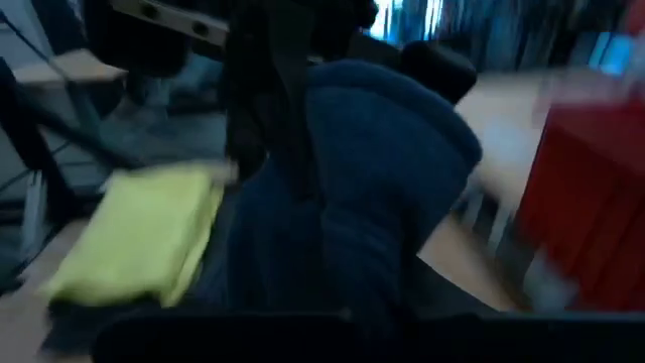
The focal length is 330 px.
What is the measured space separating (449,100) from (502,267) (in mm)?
377

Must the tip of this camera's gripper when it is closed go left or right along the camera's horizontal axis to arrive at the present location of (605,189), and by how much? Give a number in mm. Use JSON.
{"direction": "right", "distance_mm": 306}

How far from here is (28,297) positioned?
465 mm

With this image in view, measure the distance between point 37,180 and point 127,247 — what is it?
11.43 inches

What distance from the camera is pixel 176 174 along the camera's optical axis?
533 mm

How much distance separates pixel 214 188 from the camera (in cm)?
54.6

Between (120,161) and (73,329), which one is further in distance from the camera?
(120,161)

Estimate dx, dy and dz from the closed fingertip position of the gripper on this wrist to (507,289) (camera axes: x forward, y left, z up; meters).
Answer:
(0.332, -0.241, -0.127)

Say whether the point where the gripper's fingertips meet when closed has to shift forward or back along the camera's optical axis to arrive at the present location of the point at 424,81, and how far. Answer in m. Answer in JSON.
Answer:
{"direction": "forward", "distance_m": 0.076}

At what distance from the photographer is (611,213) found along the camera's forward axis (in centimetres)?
35.6

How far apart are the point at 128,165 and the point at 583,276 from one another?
0.71 meters

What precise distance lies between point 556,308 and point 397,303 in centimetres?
45.2

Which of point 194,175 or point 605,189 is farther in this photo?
point 194,175

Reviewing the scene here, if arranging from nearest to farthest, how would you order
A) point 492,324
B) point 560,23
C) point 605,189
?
point 492,324 < point 605,189 < point 560,23

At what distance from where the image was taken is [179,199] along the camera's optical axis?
49.3cm

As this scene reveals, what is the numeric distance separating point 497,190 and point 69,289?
2.119ft

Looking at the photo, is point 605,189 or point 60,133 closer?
point 605,189

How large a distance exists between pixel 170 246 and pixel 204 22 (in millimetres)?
351

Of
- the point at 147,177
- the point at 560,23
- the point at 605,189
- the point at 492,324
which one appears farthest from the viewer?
the point at 560,23

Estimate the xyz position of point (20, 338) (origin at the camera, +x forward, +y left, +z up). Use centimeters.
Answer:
(41.0, 38.2, -19.6)

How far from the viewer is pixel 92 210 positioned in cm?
62.3

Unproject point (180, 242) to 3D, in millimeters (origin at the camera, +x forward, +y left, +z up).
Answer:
(434, 189, -79)

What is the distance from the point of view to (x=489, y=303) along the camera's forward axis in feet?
1.40

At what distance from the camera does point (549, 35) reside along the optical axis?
11.470 ft

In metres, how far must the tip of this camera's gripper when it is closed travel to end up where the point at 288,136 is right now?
0.05

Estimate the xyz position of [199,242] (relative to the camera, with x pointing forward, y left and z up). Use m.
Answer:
(0.460, 0.175, -0.084)

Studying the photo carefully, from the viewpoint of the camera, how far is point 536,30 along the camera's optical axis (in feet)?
11.57
